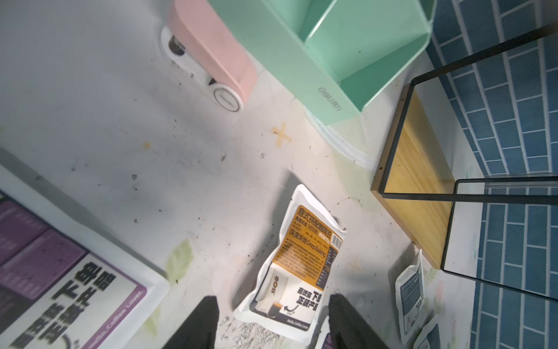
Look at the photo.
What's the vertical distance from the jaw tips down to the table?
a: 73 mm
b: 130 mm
a
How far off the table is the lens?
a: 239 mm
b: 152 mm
b
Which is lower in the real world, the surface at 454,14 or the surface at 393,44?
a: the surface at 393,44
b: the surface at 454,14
b
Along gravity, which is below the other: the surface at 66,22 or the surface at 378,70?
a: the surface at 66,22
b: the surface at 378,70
a
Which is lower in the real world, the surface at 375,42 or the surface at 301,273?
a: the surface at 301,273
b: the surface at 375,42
a
